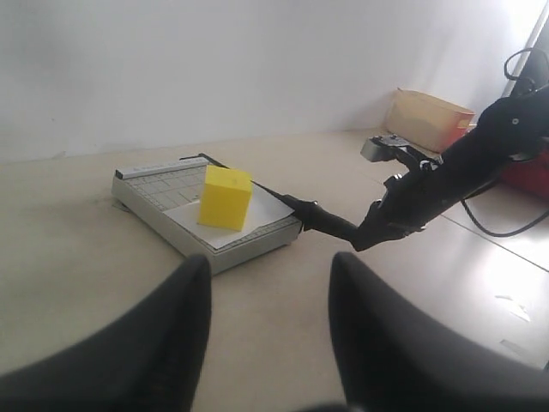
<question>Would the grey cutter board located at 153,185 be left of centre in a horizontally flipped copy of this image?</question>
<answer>no</answer>
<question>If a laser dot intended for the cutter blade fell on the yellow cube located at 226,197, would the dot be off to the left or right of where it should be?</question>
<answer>left</answer>
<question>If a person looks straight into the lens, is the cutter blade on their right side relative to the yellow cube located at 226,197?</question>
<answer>no</answer>
